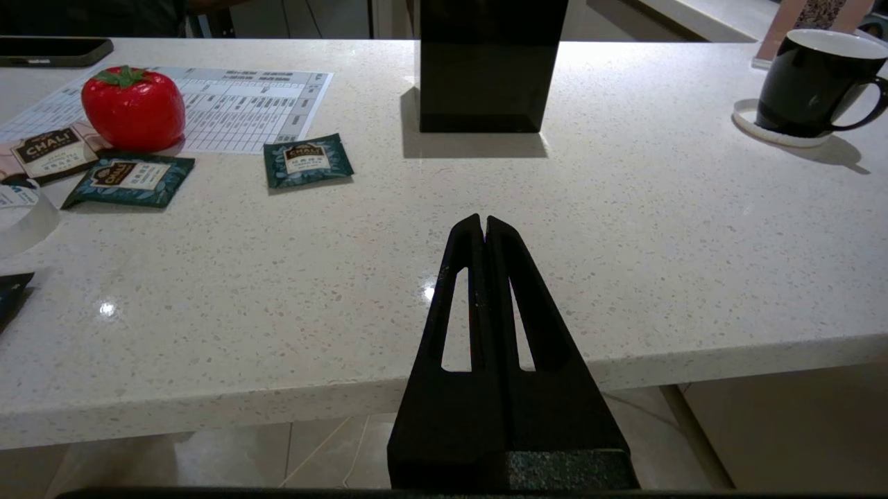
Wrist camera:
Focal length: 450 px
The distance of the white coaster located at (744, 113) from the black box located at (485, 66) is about 33.1 centimetres.
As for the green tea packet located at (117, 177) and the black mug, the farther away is the black mug.
